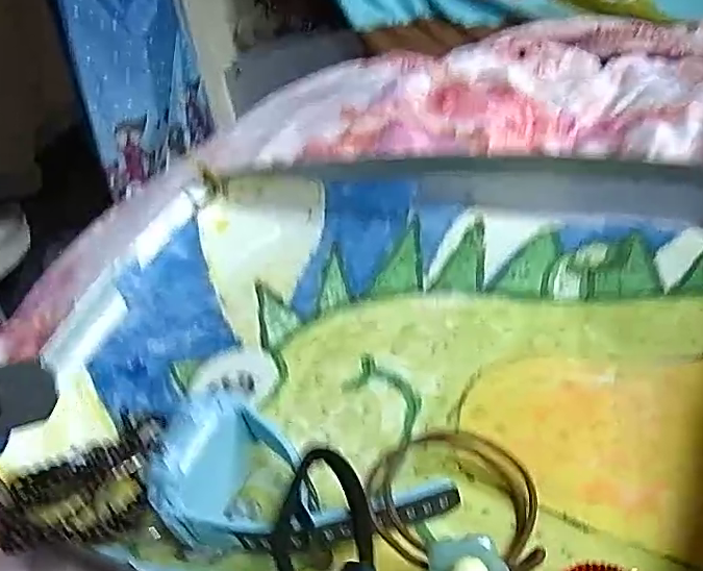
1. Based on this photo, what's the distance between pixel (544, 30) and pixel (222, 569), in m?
1.103 m
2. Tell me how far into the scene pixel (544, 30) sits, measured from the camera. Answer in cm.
107.5 cm
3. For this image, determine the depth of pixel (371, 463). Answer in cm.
23.6 cm
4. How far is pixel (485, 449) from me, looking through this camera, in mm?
222 mm
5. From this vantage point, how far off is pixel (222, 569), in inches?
8.1 in
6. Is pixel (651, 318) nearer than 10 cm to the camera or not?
no
